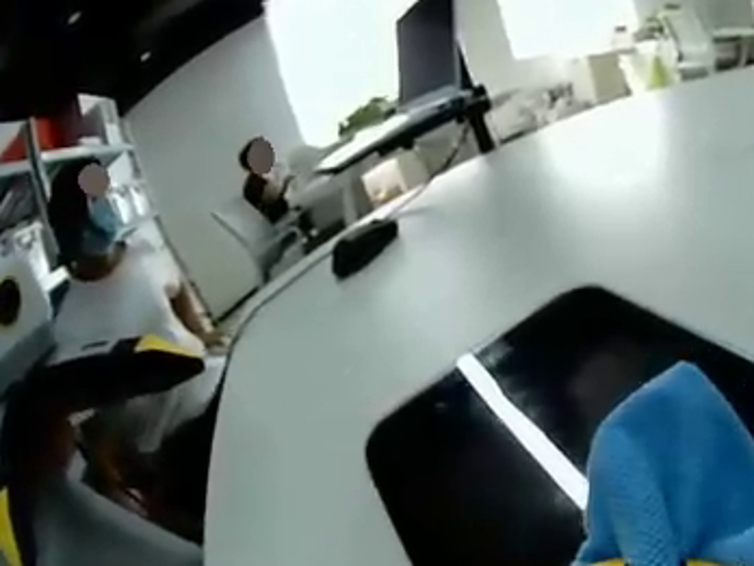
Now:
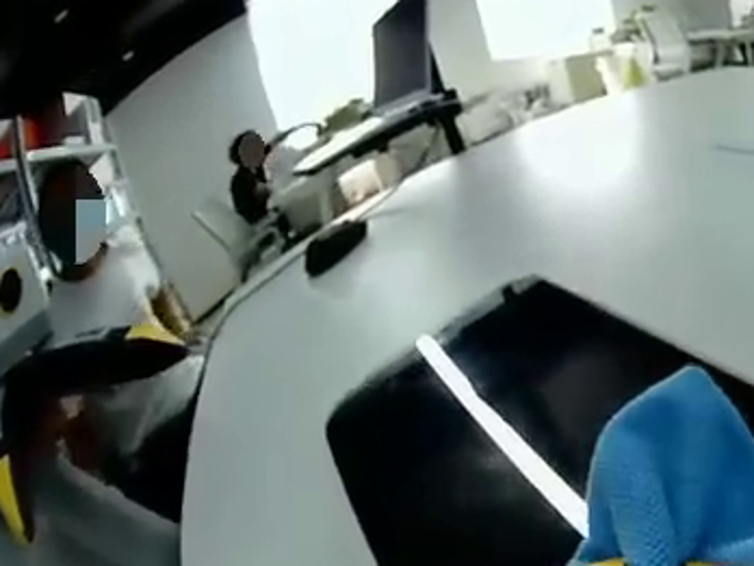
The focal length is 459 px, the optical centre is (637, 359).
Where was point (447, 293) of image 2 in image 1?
[483, 295]
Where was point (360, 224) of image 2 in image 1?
[390, 224]
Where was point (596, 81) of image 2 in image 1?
[620, 79]
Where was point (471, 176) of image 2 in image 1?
[501, 176]
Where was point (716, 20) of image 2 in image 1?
[739, 18]
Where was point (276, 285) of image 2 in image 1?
[300, 286]
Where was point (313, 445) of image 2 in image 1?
[344, 453]
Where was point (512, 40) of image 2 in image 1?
[533, 38]
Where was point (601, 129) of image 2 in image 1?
[633, 127]
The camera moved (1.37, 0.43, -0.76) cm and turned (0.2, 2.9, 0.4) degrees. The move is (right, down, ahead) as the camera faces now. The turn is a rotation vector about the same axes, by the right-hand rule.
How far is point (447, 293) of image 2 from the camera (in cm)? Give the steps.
Match in image 1: (483, 295)
Lens distortion: too large to triangulate
Estimated depth ≈ 29.6 cm
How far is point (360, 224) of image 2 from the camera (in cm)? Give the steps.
Match in image 1: (390, 224)
Lens distortion: too large to triangulate
Estimated depth ≈ 44.6 cm
